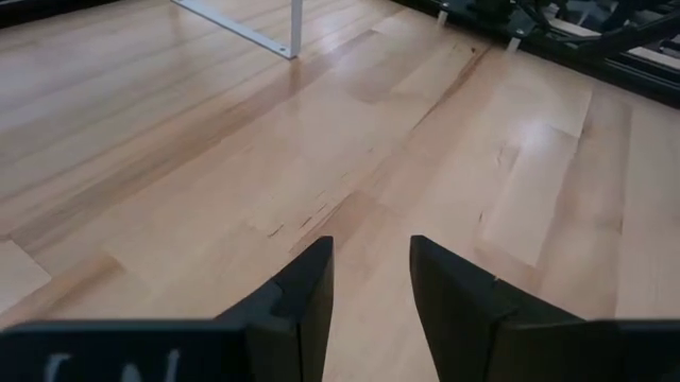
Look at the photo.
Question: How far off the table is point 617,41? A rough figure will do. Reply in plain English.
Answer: It's 45 millimeters up.

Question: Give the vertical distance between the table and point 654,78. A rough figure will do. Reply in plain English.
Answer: It's 18 millimeters up.

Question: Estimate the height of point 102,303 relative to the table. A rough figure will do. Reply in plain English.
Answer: Its height is 0 millimeters.

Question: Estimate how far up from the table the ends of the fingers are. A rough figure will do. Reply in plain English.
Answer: The tips are 98 millimeters up.

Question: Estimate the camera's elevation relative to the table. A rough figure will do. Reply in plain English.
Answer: It's 190 millimeters up.

